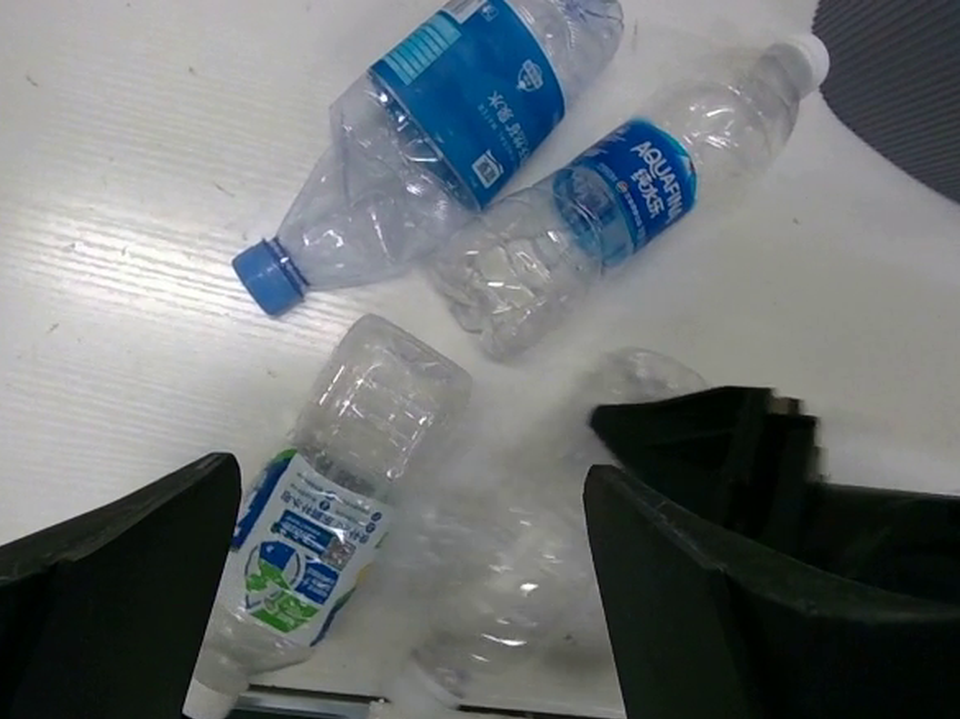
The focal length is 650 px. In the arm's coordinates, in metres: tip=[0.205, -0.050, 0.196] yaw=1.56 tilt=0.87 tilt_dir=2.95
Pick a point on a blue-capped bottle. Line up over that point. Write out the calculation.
Blue-capped bottle: at (460, 89)
Where the gripper would land: (348, 420)
Error right in the picture ~ 0.044 m
Error up in the picture ~ 0.149 m
Picture right, in the arm's axes = (cos(yaw), sin(yaw)) = (cos(1.56), sin(1.56)) = (0.011, 1.000)
Picture up, in the arm's axes = (-sin(yaw), cos(yaw)) = (-1.000, 0.011)
Move = error right * picture right + error up * picture up = 0.044 * (0.011, 1.000) + 0.149 * (-1.000, 0.011) = (-0.149, 0.046) m
Goal = tip + move = (0.205, -0.050) + (-0.149, 0.046) = (0.056, -0.004) m
Length of the move = sqrt((-0.149)**2 + 0.046**2) = 0.156 m
Lined up before the move (within 0.02 m)? 0.156 >= 0.02, so no
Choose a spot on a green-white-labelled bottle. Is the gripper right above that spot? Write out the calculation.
Green-white-labelled bottle: at (320, 517)
Where the gripper would land: (348, 420)
Error right in the picture ~ -0.016 m
Error up in the picture ~ -0.037 m
Picture right, in the arm's axes = (cos(yaw), sin(yaw)) = (cos(1.56), sin(1.56)) = (0.011, 1.000)
Picture up, in the arm's axes = (-sin(yaw), cos(yaw)) = (-1.000, 0.011)
Move = error right * picture right + error up * picture up = -0.016 * (0.011, 1.000) + (-0.037) * (-1.000, 0.011) = (0.037, -0.016) m
Goal = tip + move = (0.205, -0.050) + (0.037, -0.016) = (0.242, -0.066) m
Length of the move = sqrt(0.037**2 + (-0.016)**2) = 0.040 m
Lined up (within 0.02 m)? 0.040 >= 0.02, so no
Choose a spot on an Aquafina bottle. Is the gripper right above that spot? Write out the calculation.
Aquafina bottle: at (614, 187)
Where the gripper would land: (348, 420)
Error right in the picture ~ 0.117 m
Error up in the picture ~ 0.109 m
Picture right, in the arm's axes = (cos(yaw), sin(yaw)) = (cos(1.56), sin(1.56)) = (0.011, 1.000)
Picture up, in the arm's axes = (-sin(yaw), cos(yaw)) = (-1.000, 0.011)
Move = error right * picture right + error up * picture up = 0.117 * (0.011, 1.000) + 0.109 * (-1.000, 0.011) = (-0.108, 0.118) m
Goal = tip + move = (0.205, -0.050) + (-0.108, 0.118) = (0.097, 0.068) m
Length of the move = sqrt((-0.108)**2 + 0.118**2) = 0.160 m
Lined up (within 0.02 m)? 0.160 >= 0.02, so no
